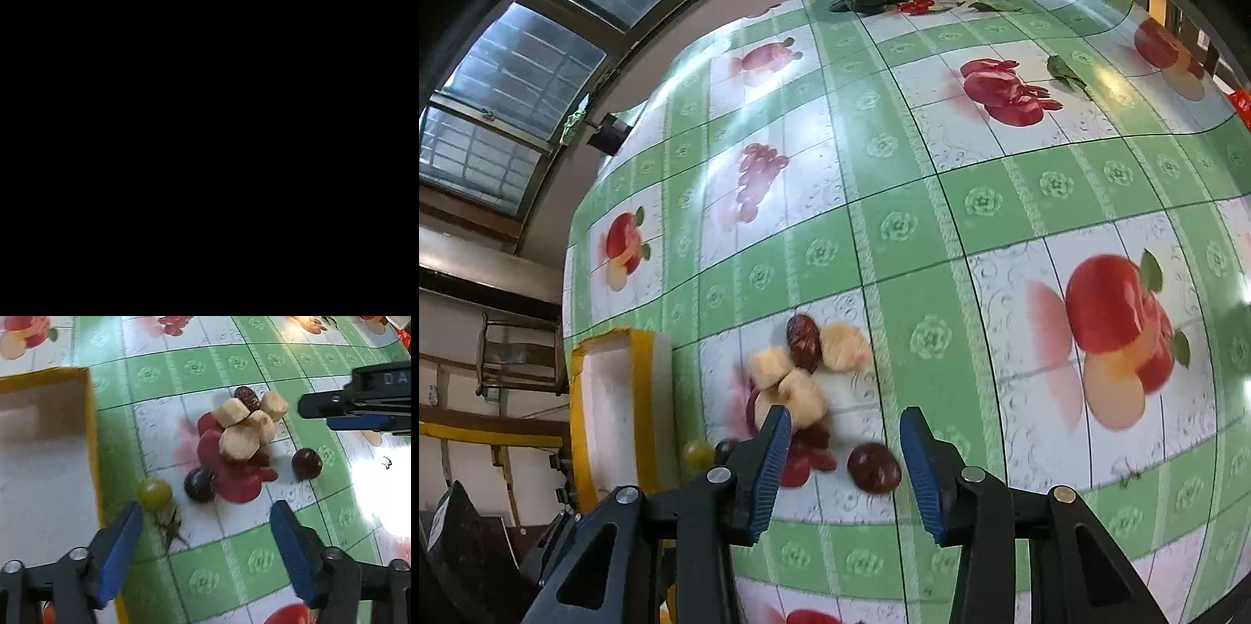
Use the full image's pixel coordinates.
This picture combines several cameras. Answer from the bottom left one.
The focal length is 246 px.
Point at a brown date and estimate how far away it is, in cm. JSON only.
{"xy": [247, 397], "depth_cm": 22.4}
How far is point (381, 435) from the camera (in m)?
0.27
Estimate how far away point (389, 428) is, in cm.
16.2
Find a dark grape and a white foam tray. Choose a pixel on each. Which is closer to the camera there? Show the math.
Dark grape: pixel (200, 485), depth: about 17.6 cm
White foam tray: pixel (90, 435), depth: about 15.6 cm
Depths: 15.6 < 17.6
Closer: white foam tray
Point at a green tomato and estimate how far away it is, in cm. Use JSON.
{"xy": [154, 494], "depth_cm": 17.0}
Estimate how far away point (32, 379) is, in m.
0.16
